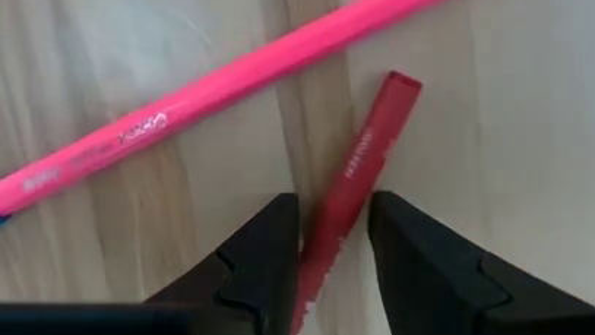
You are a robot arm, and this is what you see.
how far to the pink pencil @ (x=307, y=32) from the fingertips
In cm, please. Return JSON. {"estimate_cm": 4.6}
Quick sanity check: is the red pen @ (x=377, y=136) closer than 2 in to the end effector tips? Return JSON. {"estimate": true}
